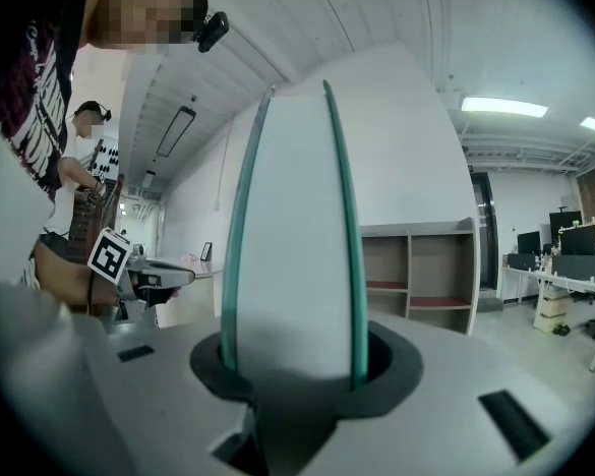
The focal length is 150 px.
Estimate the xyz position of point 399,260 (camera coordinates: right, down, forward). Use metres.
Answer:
(0.457, 0.108, 0.609)

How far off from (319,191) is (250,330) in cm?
7.5

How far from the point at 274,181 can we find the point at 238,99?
2135 mm

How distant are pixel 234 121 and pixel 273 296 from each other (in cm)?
223.6

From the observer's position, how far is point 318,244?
0.071 meters

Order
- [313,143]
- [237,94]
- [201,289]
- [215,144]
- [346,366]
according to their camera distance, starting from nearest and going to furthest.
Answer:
[346,366] → [313,143] → [201,289] → [237,94] → [215,144]

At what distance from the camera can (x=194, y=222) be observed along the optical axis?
182.8 cm

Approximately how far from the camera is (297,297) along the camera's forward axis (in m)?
0.066

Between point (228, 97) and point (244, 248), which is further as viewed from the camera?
point (228, 97)

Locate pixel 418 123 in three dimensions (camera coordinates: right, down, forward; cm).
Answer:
(62.9, -59.9, 54.6)

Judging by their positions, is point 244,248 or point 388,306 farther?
point 388,306

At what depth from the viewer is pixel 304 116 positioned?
9.4cm

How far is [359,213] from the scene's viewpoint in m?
0.722

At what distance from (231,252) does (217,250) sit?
1.568 m

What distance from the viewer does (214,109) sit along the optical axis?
1438 millimetres

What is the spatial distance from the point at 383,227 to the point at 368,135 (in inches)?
20.64

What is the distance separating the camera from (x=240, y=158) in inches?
53.08

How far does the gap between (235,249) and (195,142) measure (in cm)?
298.0

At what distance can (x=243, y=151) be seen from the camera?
1332 mm

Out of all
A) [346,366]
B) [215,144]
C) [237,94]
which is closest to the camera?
[346,366]

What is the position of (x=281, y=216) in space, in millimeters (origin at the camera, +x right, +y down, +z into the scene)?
(-8, -11, 76)

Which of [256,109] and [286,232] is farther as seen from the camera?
[256,109]

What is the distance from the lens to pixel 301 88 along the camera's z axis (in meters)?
0.999
